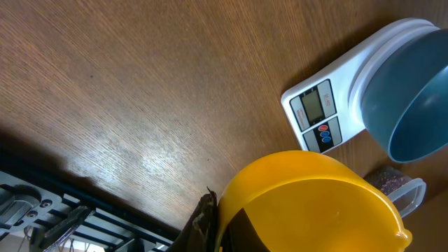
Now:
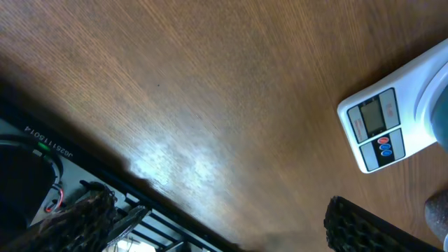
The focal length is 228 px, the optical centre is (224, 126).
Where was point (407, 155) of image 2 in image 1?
[344, 140]
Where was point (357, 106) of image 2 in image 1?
[298, 97]
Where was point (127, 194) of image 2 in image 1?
[64, 195]
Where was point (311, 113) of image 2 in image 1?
[256, 104]
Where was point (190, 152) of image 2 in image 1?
[135, 147]
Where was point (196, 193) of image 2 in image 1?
[145, 188]
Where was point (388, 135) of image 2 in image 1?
[327, 123]
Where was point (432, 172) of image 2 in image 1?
[365, 154]
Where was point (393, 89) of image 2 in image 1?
[328, 80]
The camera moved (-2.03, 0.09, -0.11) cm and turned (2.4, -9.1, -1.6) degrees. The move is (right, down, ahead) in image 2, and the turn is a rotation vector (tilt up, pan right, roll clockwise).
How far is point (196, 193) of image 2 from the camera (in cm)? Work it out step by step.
Same point in image 1: (145, 188)
Lens distortion: small
With the camera's turn undone = (145, 188) rotated by (-2.4, 9.1, 1.6) degrees = (181, 194)
Shift in x = 181 - 196 = -15 px
Pixels from centre = 181 - 224 = -43 px
Depth = (focal length · move right - pixels from centre · move ahead) / shift = (228 · (-2.03) - (-43) · (-0.11)) / (-15) = (-462.84 - 4.73) / (-15) = -467.57 / (-15) = 31.2 cm
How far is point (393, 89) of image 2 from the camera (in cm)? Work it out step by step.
Same point in image 1: (328, 80)
Lens distortion: small
With the camera's turn undone = (328, 80) rotated by (-2.4, 9.1, 1.6) degrees = (376, 90)
Shift in x = 376 - 393 = -17 px
Pixels from centre = 376 - 224 = 152 px
Depth = (focal length · move right - pixels from centre · move ahead) / shift = (228 · (-2.03) - 152 · (-0.11)) / (-17) = (-462.84 - (-16.72)) / (-17) = -446.12 / (-17) = 26.2 cm
